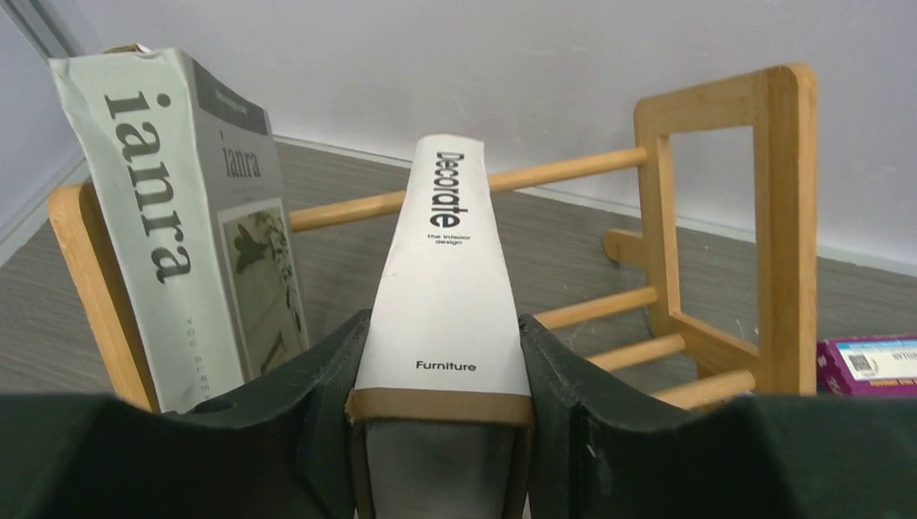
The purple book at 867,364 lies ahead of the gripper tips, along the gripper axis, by 0.08 m.
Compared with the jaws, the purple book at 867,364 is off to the right.
